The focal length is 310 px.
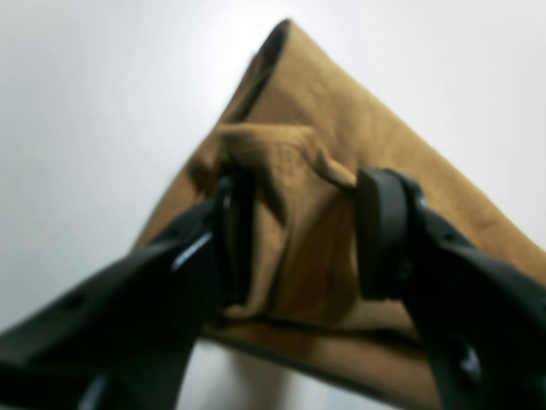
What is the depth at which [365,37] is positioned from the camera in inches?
6.33

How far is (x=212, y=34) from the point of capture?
12.6 cm

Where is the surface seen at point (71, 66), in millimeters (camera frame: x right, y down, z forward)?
(-63, -44, 105)

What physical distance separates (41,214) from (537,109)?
0.324 m

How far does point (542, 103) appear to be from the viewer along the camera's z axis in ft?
0.762

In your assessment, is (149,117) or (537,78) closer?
(149,117)

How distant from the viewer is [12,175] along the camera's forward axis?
97 mm

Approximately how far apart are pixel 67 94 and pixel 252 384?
4.58 inches

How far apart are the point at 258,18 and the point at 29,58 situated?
0.083m

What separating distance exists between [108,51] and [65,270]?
72 millimetres

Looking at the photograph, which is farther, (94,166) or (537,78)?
(537,78)

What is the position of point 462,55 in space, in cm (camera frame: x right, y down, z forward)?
(12.7, -10.1, 19.4)

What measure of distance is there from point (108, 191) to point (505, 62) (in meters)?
0.274

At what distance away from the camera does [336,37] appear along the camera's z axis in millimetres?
153

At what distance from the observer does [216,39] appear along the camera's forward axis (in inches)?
4.96

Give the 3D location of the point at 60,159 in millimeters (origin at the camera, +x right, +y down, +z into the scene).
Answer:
(-64, -14, 102)

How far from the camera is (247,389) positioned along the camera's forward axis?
0.383 ft

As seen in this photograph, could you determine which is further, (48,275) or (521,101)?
(521,101)

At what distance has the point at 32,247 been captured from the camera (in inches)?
3.83

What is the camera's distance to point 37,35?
0.337ft

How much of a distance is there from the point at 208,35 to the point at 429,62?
134mm
